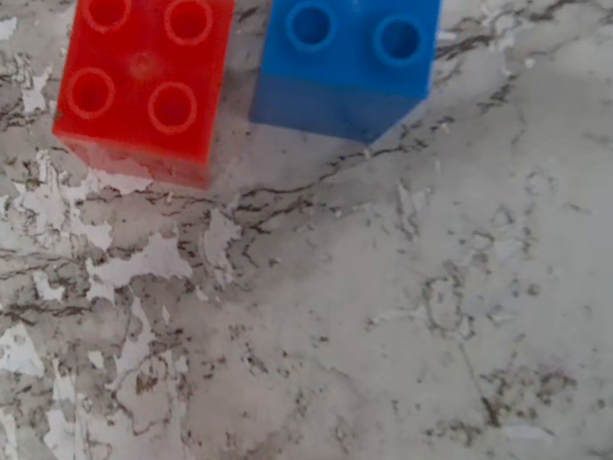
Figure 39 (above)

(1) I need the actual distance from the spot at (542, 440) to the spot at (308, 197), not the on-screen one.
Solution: Best guess: 74 mm.
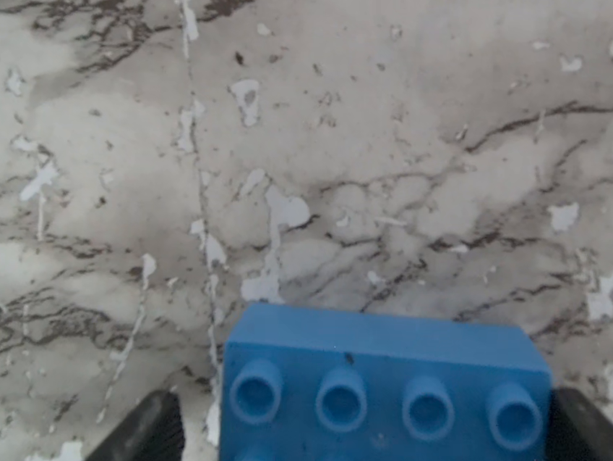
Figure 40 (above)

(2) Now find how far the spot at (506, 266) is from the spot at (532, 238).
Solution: Straight line: 8 mm.
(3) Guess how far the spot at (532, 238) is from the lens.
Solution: Its depth is about 108 mm.
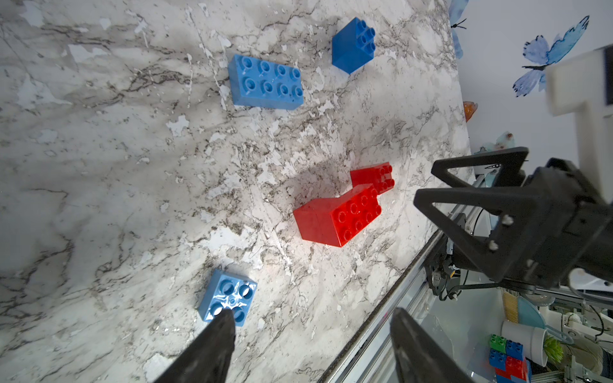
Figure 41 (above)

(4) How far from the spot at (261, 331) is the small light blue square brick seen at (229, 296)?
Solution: Around 60 mm.
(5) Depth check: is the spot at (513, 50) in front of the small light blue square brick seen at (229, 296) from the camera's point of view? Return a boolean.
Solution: False
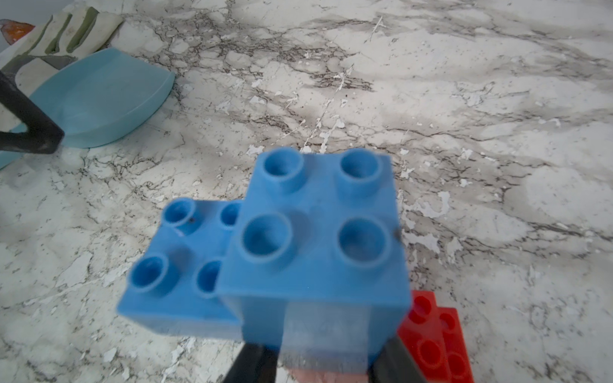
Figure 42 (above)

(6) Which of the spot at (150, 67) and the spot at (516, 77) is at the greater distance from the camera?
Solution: The spot at (150, 67) is the more distant one.
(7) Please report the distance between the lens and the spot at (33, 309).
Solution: The camera is 204 mm from the spot at (33, 309).
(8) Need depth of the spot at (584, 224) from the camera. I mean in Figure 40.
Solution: About 106 mm from the camera.
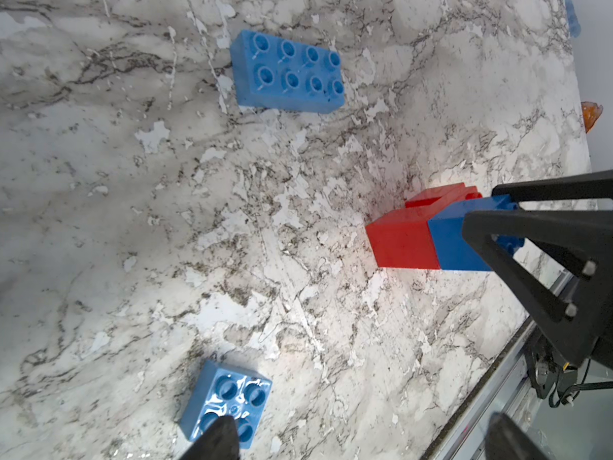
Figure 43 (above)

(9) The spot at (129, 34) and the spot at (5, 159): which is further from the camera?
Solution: It's the spot at (129, 34).
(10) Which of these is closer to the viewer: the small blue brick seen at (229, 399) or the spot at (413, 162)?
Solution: The small blue brick seen at (229, 399) is closest.
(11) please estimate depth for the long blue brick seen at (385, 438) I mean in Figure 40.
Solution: The depth is 98 mm.
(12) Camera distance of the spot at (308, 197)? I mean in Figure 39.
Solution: Somewhere near 154 mm.
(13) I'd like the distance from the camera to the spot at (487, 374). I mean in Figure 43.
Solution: Roughly 324 mm.
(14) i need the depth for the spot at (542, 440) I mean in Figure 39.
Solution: I'd say 158 mm.
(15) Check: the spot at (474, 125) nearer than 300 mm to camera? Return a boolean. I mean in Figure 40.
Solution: True
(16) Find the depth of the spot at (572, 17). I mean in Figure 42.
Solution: Looks like 244 mm.
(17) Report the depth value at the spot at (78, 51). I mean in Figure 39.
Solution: Roughly 109 mm from the viewpoint.
